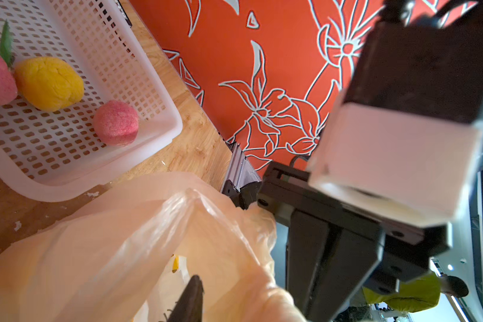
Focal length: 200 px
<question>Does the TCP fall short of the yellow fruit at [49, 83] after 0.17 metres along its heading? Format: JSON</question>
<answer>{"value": true}</answer>
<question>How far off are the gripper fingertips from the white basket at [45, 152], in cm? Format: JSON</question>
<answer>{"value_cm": 31.5}</answer>
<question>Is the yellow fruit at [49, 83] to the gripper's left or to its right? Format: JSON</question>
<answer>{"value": "left"}</answer>
